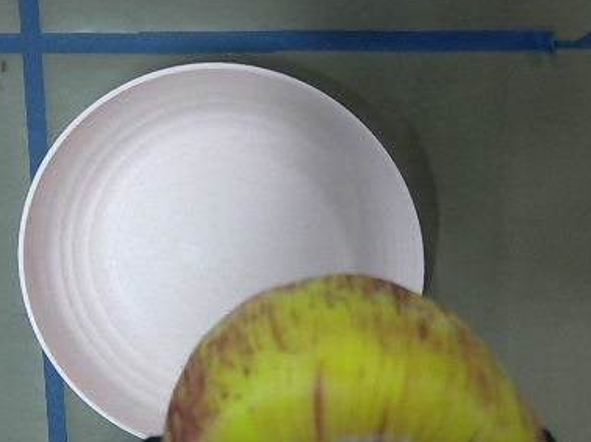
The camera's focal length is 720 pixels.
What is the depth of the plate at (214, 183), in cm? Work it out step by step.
True size ≈ 19.3 cm
Opposite edges: (31, 319), (371, 133)
Apparent size = √((371 − 31)² + (319 − 133)²) = 388 px
Distance from the camera = focal length × true size / apparent size = 720 × 19.3 / 388 = 35.8 cm
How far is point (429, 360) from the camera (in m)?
0.12
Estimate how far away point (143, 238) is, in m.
0.38
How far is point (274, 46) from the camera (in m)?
0.36
